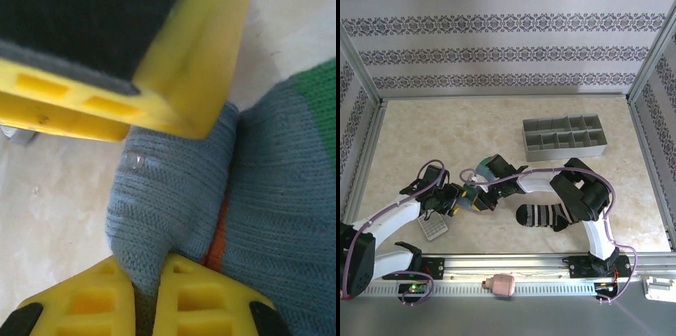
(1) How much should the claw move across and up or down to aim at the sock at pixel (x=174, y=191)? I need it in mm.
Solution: 10 millimetres to the right / 30 millimetres up
